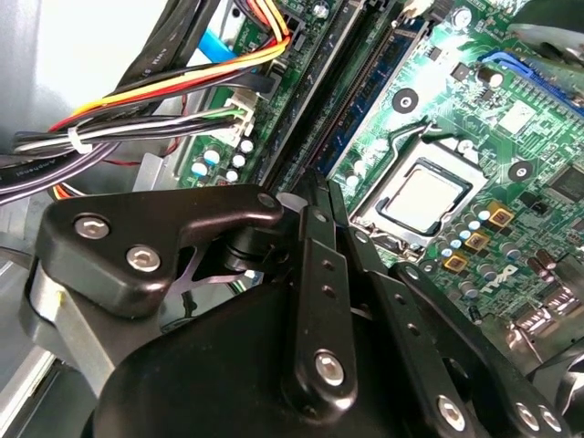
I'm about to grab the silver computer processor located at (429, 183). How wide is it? 5.6 centimeters
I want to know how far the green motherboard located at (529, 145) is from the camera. 17.9 centimeters
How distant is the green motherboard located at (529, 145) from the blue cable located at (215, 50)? 15.7 centimeters
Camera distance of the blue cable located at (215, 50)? 12.2 centimeters
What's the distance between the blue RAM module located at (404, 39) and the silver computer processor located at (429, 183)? 7.2 centimeters
